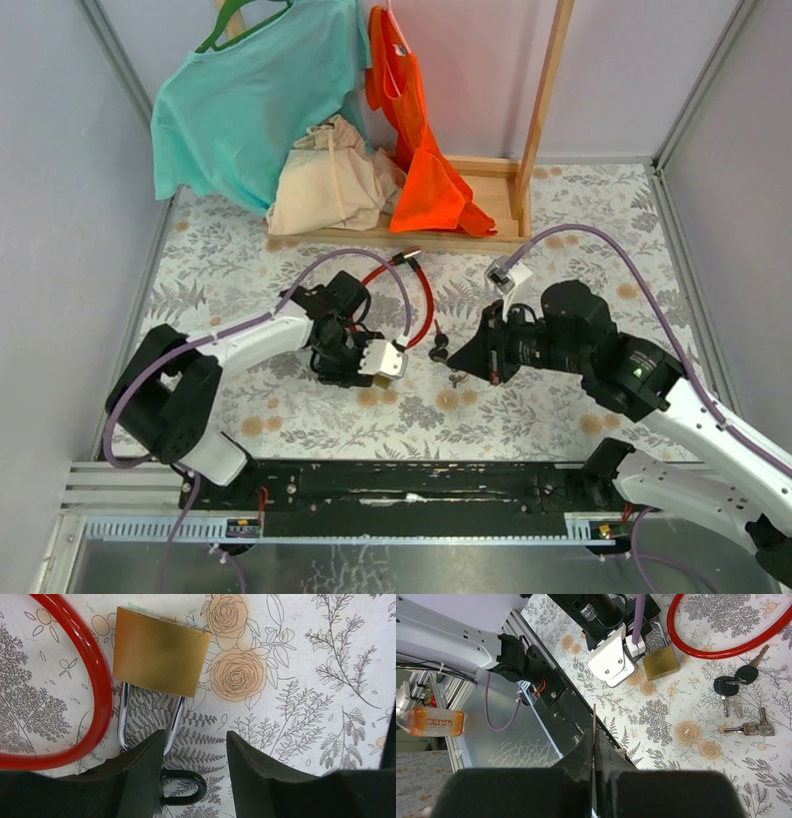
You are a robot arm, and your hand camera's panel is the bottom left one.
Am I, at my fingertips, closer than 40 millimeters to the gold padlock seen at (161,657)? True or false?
False.

